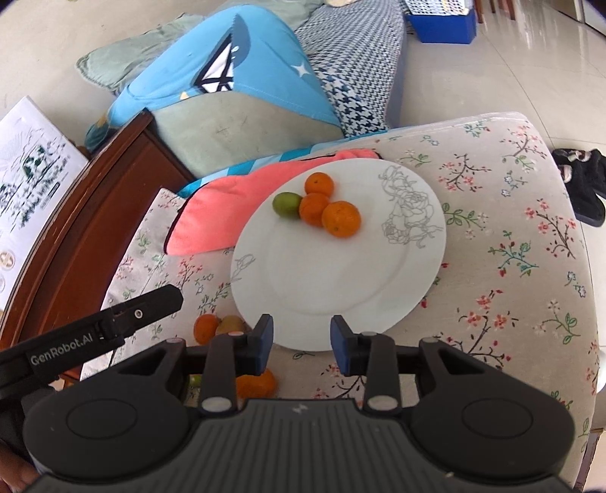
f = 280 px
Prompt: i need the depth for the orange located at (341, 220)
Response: 23.7 centimeters

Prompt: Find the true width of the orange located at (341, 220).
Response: 3.5 centimeters

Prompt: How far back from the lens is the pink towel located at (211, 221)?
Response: 34.2 centimeters

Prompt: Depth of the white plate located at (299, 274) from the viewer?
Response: 25.5 centimeters

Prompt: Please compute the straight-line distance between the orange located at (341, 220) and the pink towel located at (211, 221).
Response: 18.1 centimeters

